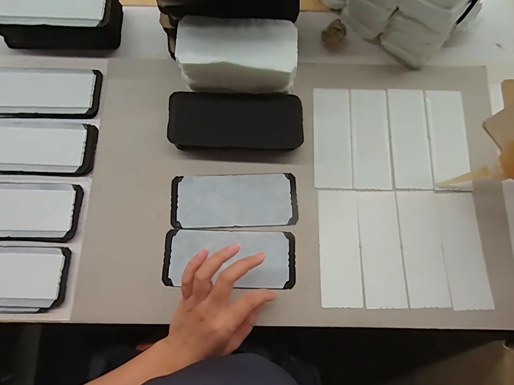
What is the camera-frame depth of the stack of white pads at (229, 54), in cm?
38.8
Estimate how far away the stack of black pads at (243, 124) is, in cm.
40.4
